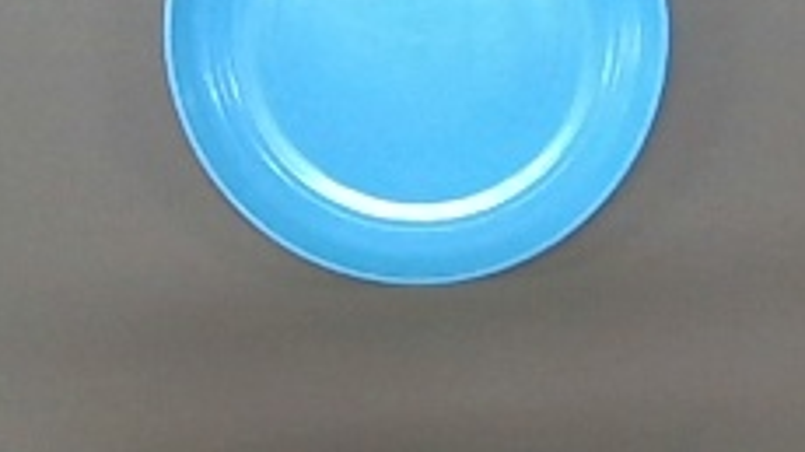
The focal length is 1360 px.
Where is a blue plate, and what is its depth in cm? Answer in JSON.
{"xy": [414, 8], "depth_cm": 54.7}
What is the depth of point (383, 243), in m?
0.552
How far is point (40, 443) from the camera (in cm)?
58.3
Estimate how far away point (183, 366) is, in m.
0.577
